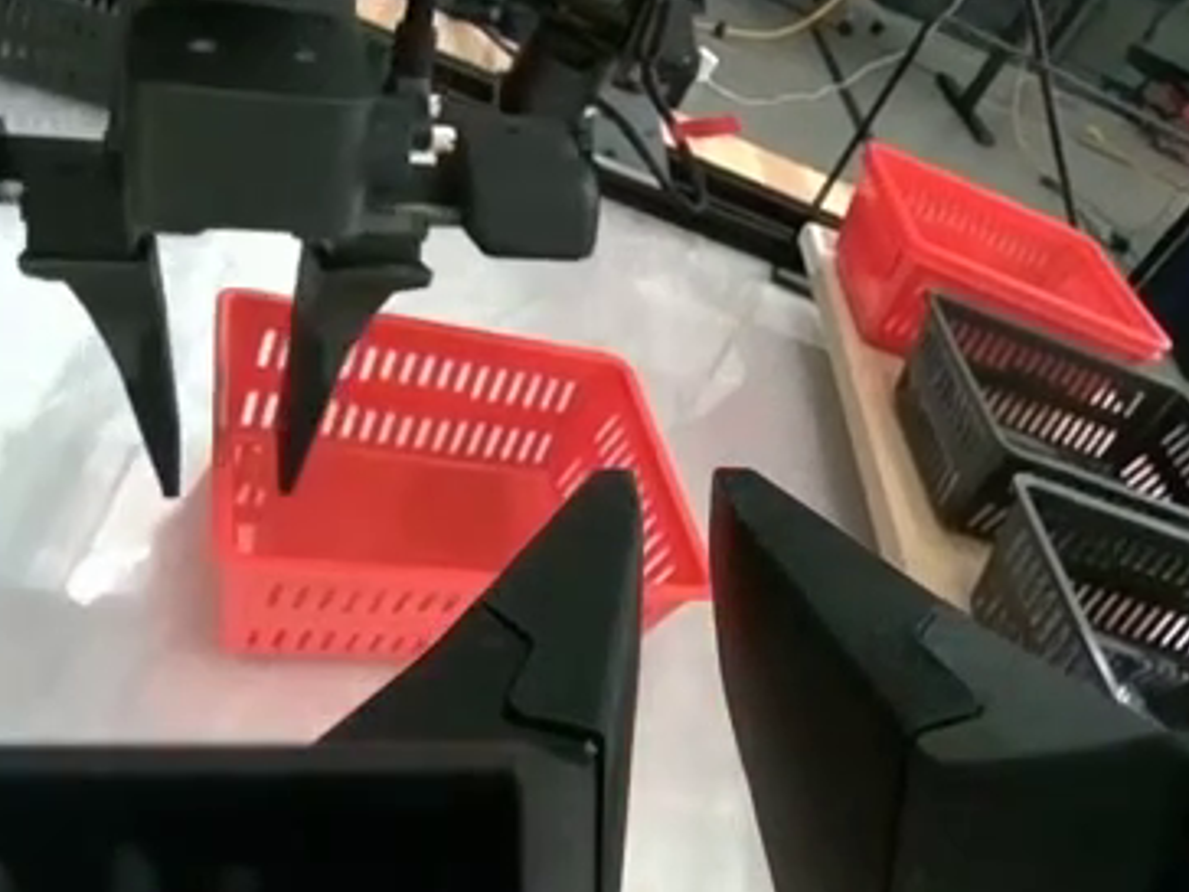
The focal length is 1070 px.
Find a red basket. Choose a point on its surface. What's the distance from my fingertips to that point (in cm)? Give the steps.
Where the fingertips would meet: pixel (703, 532), depth ≈ 10.9 cm
Red basket: pixel (935, 256), depth ≈ 47.5 cm
Forward = object depth - fingertip depth = 47.5 - 10.9 = 36.6 cm
Right of the fingertips ≈ 13.9 cm
Down from the fingertips ≈ -6.1 cm
Total distance = √(forward² + right² + down²) = √(36.6² + 13.9² + (-6.1)²) = 39.6 cm
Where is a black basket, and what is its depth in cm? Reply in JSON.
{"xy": [1180, 625], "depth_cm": 40.4}
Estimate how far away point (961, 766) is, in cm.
5.5
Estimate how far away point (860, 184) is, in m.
0.55
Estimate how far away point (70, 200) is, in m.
0.25
